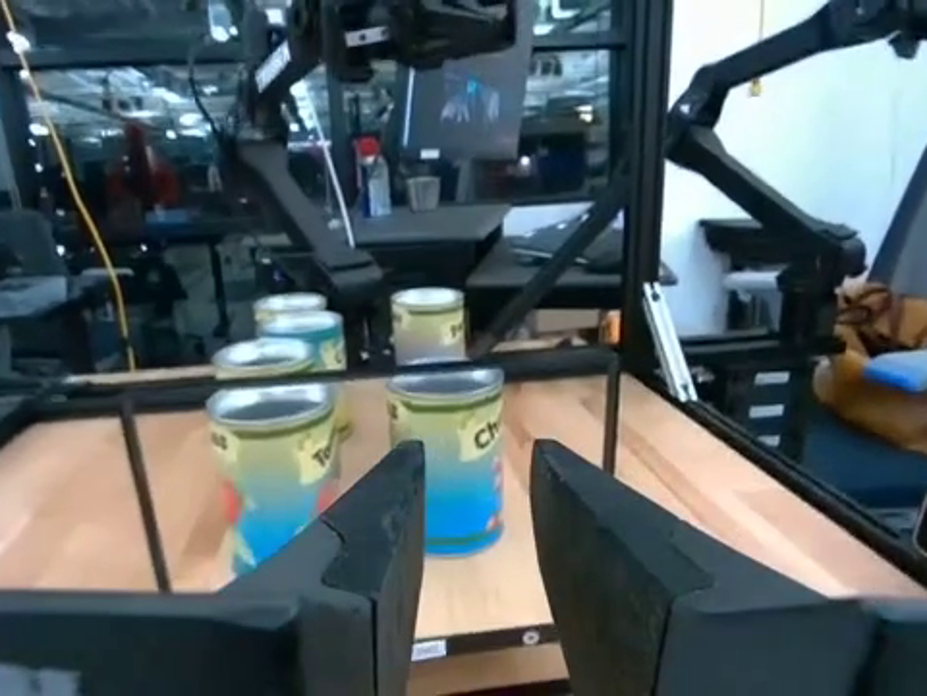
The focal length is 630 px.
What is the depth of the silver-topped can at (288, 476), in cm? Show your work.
Actual size ≈ 5.9 cm
Endpoints: (221, 482), (336, 472)
Apparent size = √((336 − 221)² + (482 − 472)²) = 115 px
Depth = focal length × actual size / apparent size = 630 × 5.9 / 115 = 32.3 cm
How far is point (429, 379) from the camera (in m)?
0.347
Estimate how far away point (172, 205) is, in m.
3.169
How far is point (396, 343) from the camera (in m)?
0.561
